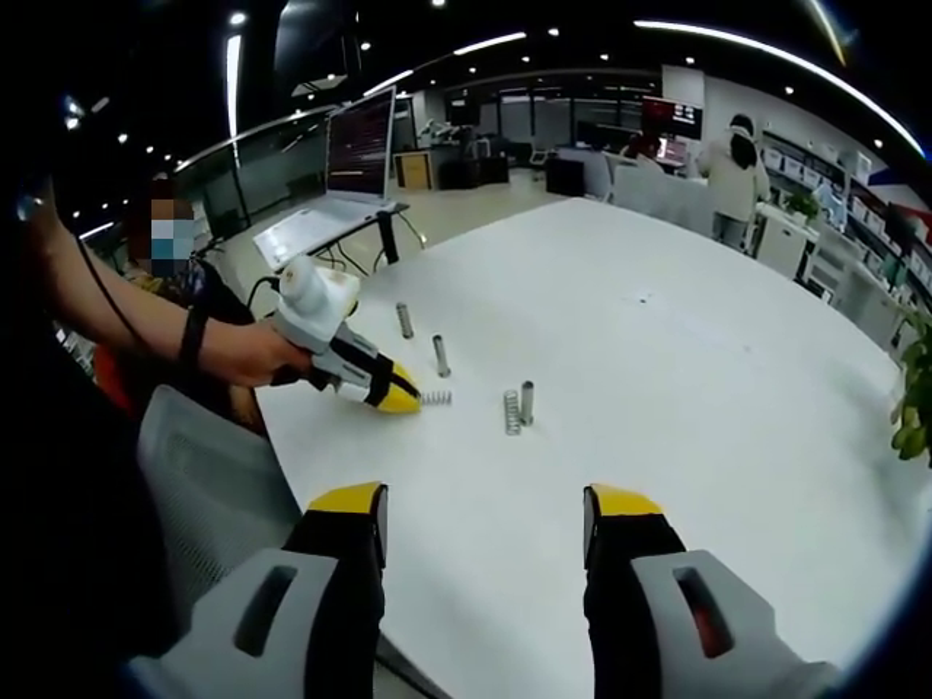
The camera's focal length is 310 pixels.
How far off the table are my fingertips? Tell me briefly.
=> I'd estimate 14.6 cm.
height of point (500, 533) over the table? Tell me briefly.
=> Its height is 0.0 cm.
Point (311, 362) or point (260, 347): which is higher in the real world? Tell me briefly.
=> Point (260, 347) is higher.
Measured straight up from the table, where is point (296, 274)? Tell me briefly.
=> It's 19.2 cm up.
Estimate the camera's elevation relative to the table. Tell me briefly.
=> The camera is at 27.6 cm.
